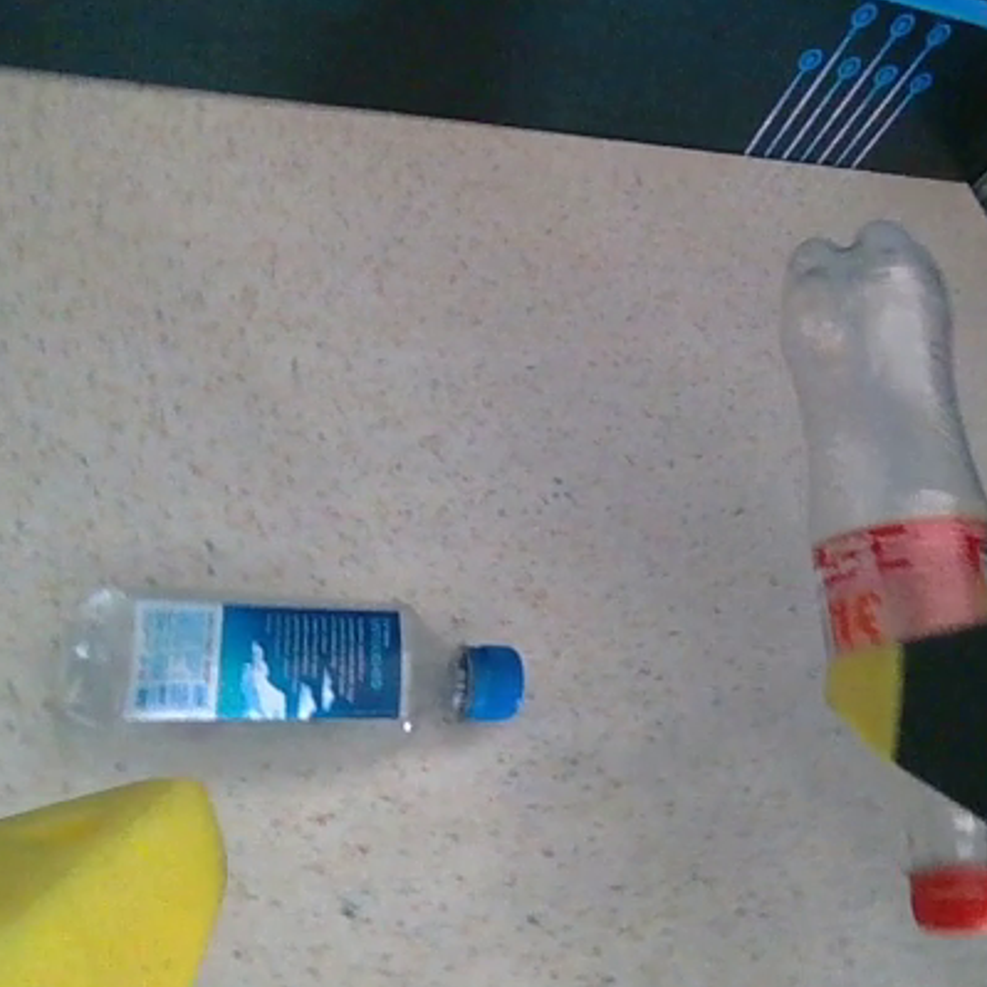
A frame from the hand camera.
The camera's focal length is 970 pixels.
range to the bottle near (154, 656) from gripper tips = 27.4 centimetres
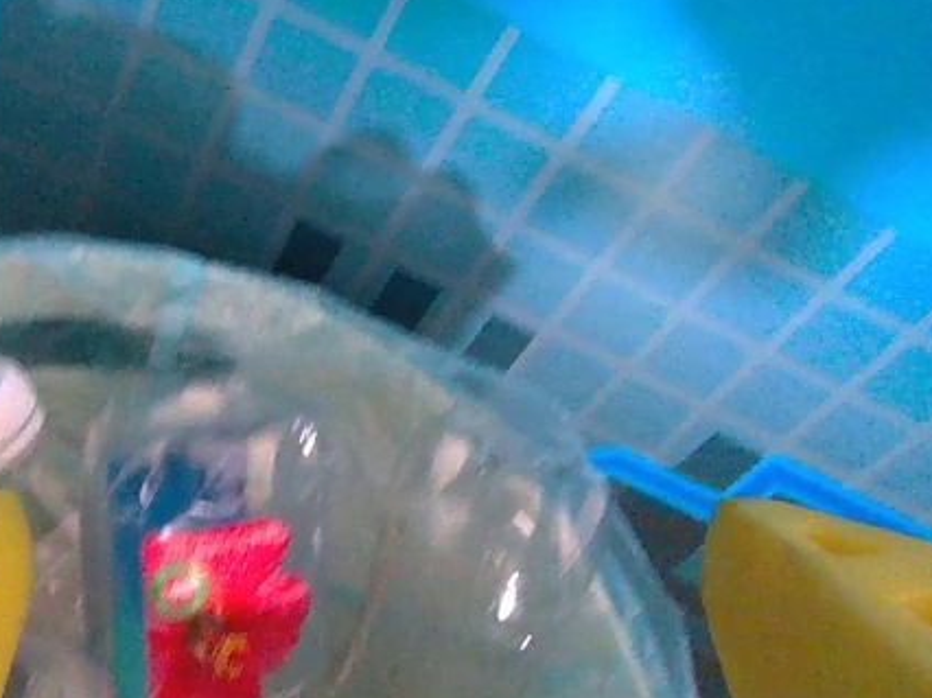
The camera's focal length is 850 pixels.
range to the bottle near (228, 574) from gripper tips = 11.4 centimetres
